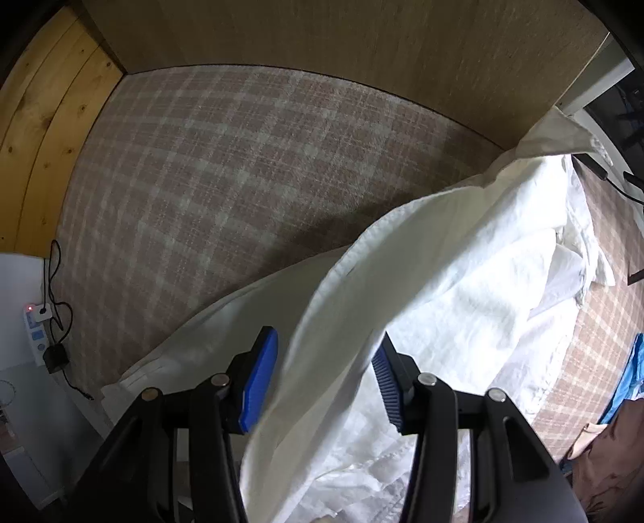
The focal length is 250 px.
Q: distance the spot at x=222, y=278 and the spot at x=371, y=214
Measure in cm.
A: Measured point to point, the spot at x=222, y=278 and the spot at x=371, y=214 are 12.9 cm apart.
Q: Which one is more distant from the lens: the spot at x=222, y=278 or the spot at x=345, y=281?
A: Comparing how far the spot at x=222, y=278 and the spot at x=345, y=281 are from the camera, the farther is the spot at x=222, y=278.
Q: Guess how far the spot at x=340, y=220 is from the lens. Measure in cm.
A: The spot at x=340, y=220 appears at a camera distance of 18.2 cm.
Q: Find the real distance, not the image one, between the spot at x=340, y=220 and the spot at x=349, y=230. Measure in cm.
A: Taking depth into account, the spot at x=340, y=220 and the spot at x=349, y=230 are 1.0 cm apart.
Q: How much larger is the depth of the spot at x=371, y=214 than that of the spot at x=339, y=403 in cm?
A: The additional distance from the camera to the spot at x=371, y=214, beyond the spot at x=339, y=403, is 8.0 cm.
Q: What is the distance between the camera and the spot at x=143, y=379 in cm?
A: From where the picture was taken, the spot at x=143, y=379 is about 19.0 cm away.
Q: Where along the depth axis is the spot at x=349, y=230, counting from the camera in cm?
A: Measured from the camera, the spot at x=349, y=230 is 18.1 cm away.
